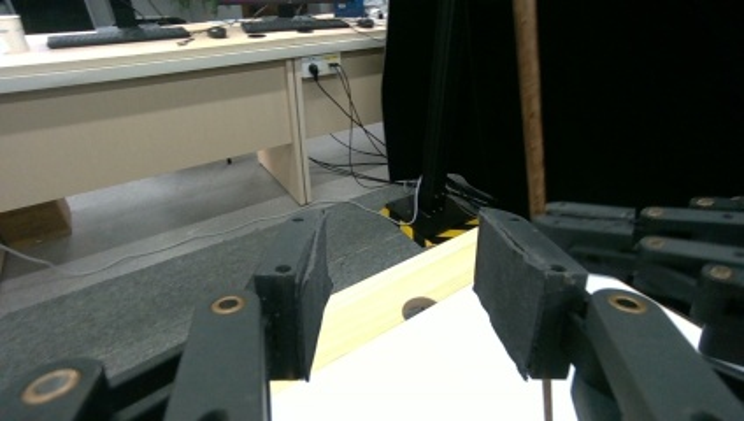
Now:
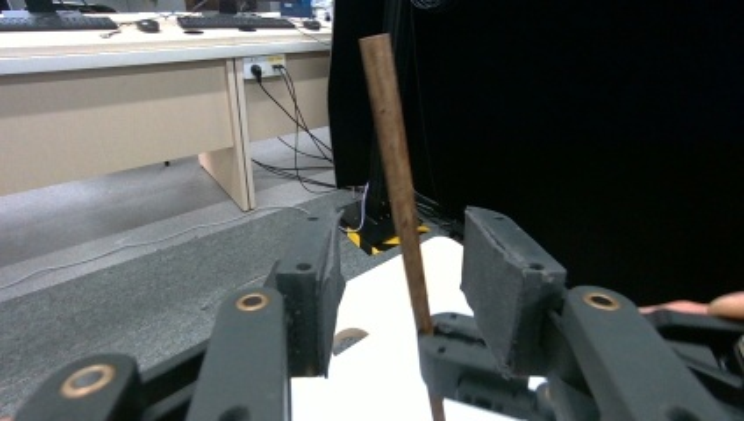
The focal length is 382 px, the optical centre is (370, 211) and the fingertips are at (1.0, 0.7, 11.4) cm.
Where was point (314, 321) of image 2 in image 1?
[480, 175]
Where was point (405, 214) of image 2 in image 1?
[533, 108]
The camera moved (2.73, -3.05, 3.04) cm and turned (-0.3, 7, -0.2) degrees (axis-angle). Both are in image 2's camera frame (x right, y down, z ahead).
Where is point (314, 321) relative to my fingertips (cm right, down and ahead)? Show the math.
Match in image 1: (480, 175)
Lens distortion: small
Corrected for the turn = (480, 175) rotated by (0.3, -7, 0.2) degrees = (431, 174)
Shift in y = 174 - 321 = -147 px
Pixels from centre = 174 - 211 = -37 px
Depth = (focal length * move down - pixels from centre * move ahead) / shift = (382 * (-3.05) - (-37) * 3.04) / (-147) = (-1165.1 - (-112.48)) / (-147) = -1052.62 / (-147) = 7.2 cm
Right of the camera = (x - centre x) * depth / focal length = (314 - 370) * 7.2 / 382 = -1.1 cm
Down from the camera = (y - centre y) * depth / focal length = (321 - 211) * 7.2 / 382 = 2.1 cm
Offset = (right, down, depth) - fingertips = (-1.1, 2.1, 7.2) - (1.0, 0.7, 11.4) = (-2.1, 1.4, -4.2) cm
Would the fingertips close on that exact spot? maybe
